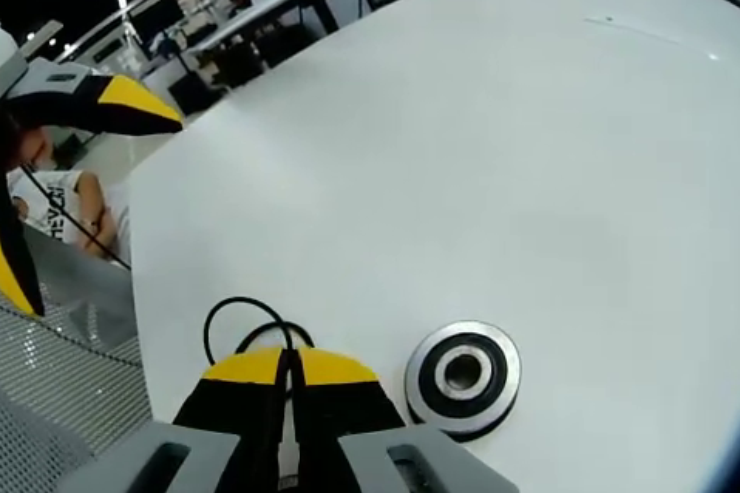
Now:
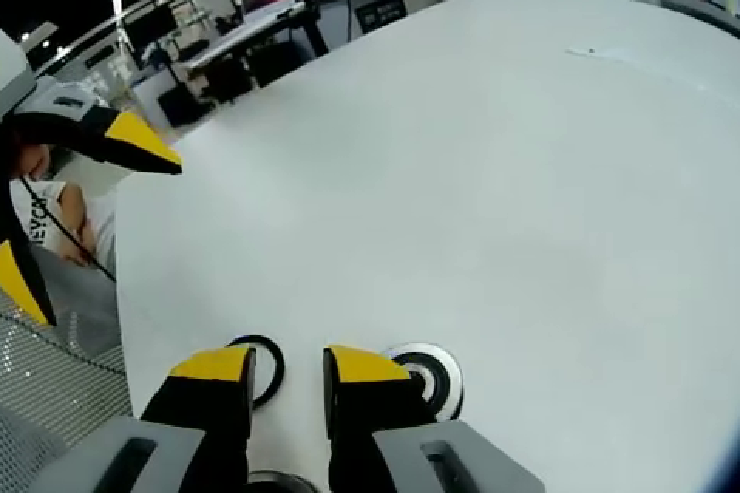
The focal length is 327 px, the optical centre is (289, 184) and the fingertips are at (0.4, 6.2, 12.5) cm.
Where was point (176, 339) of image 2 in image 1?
[197, 325]
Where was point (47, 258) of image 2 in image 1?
[59, 249]
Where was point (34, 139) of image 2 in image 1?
[33, 123]
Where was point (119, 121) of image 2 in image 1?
[113, 85]
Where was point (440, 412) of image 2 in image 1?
[499, 397]
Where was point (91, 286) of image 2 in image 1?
[104, 275]
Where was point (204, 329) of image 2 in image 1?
[225, 320]
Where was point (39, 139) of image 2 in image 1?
[37, 122]
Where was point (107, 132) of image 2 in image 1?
[100, 98]
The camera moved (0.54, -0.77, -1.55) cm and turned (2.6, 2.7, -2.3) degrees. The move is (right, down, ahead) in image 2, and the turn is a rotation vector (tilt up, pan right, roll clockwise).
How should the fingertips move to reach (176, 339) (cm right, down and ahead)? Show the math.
Match in image 1: (197, 325)
Lens distortion: too large to triangulate
Estimated depth ≈ 19.0 cm
Right of the camera ≈ -7.4 cm
Down from the camera ≈ 10.2 cm
From the fingertips = (right, down, depth) − fingertips = (-7.4, 10.2, 19.0) − (0.4, 6.2, 12.5) = (-7.8, 4.0, 6.5) cm
Between the fingers? no
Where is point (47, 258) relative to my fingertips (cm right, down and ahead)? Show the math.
Match in image 1: (59, 249)
Lens distortion: too large to triangulate
Estimated depth ≈ 23.9 cm
Right of the camera ≈ -22.6 cm
Down from the camera ≈ 7.0 cm
From the fingertips = (right, down, depth) − fingertips = (-22.6, 7.0, 23.9) − (0.4, 6.2, 12.5) = (-23.0, 0.8, 11.4) cm
Between the fingers? no
